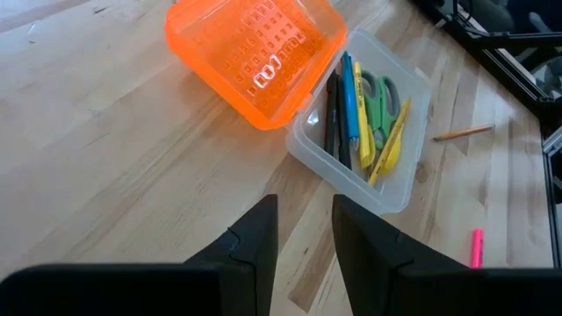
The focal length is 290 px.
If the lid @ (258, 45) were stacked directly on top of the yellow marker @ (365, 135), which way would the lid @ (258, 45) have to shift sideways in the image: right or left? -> right
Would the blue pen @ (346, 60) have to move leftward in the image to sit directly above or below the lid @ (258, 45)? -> yes
